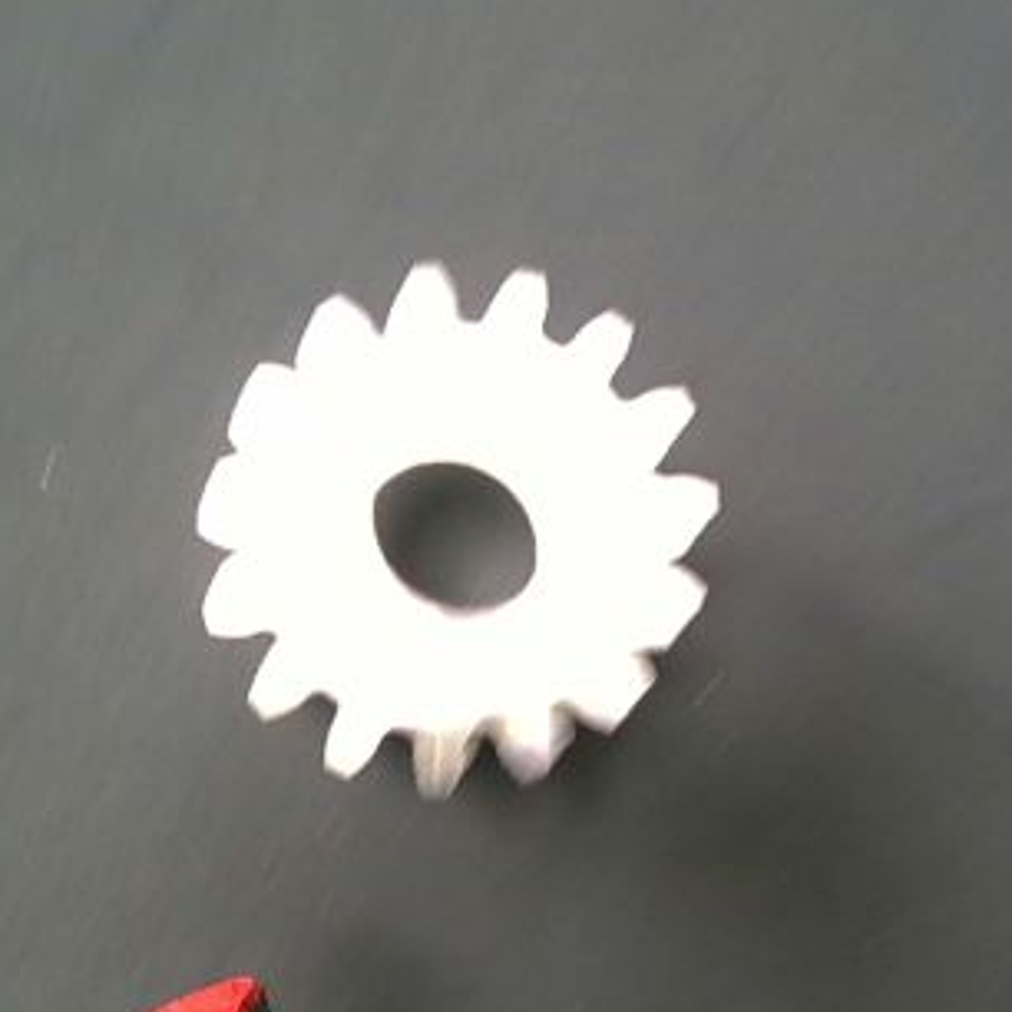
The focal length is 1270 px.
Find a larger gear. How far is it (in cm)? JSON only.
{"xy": [444, 388], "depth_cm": 11.0}
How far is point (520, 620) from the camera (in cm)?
11.1
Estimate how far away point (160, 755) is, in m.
0.121
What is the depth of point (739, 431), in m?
0.126
